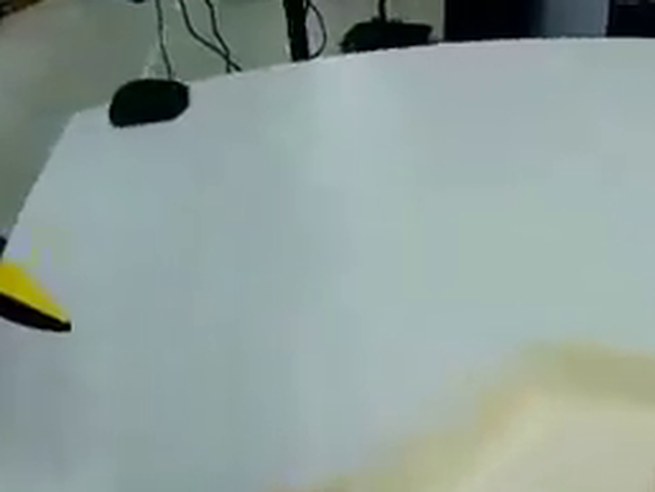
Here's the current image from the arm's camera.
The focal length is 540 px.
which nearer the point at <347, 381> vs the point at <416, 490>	the point at <416, 490>
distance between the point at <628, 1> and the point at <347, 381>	209 cm
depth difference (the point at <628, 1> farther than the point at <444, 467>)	148 cm
